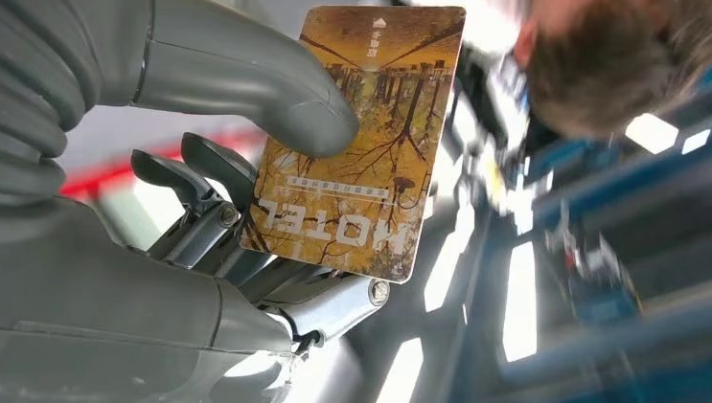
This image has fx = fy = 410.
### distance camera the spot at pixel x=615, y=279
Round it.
Approximately 210 cm.

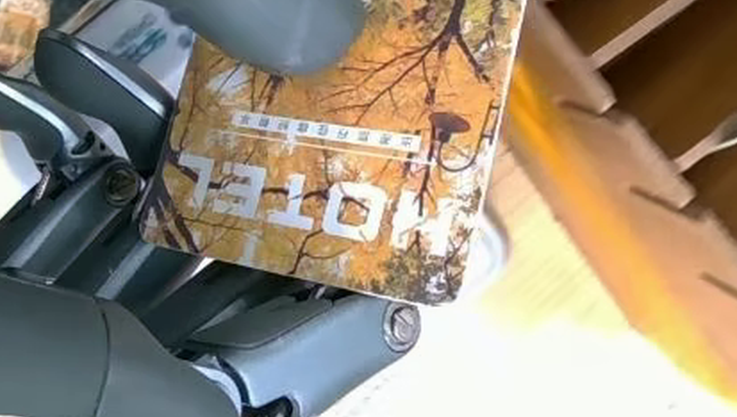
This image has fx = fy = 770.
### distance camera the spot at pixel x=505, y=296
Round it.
Approximately 27 cm.

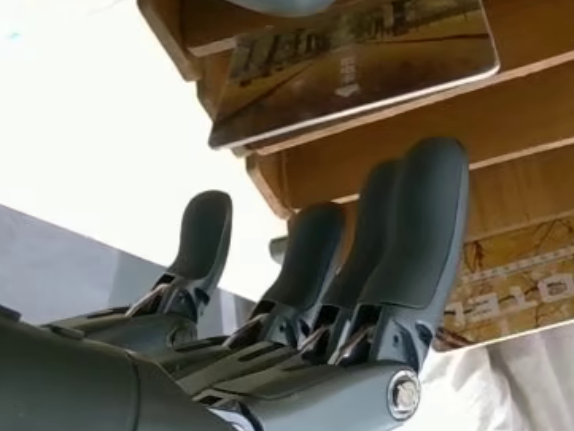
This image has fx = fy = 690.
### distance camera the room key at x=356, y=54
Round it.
Approximately 13 cm.

